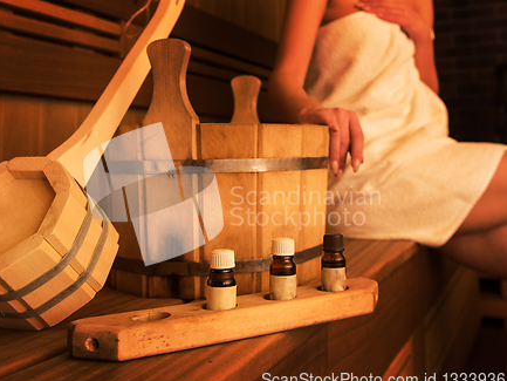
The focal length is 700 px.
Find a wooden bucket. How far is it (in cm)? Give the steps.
Position in the image: (242, 183)
Opposite edges: (184, 42), (240, 293)
Size in the image = √((240 - 184)² + (293 - 42)²) = 257 px
Actual size ≈ 26.6 cm
Depth = focal length · actual size / size in the image = 700 · 26.6 / 257 = 72.5 cm
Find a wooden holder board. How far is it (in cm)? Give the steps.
Position in the image: (213, 322)
Opposite edges: (68, 344), (377, 297)
Size in the image = √((377 - 68)² + (344 - 297)²) = 313 px
Actual size ≈ 27.5 cm
Depth = focal length · actual size / size in the image = 700 · 27.5 / 313 = 61.5 cm
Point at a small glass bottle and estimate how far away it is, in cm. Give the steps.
Position in the image: (282, 270)
Opposite edges: (282, 237), (282, 300)
Size in the image = 300 - 237 = 63 px
Actual size ≈ 6.1 cm
Depth = focal length · actual size / size in the image = 700 · 6.1 / 63 = 67.8 cm
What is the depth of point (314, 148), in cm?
77.2
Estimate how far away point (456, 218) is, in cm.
101.0
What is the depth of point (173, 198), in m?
0.71
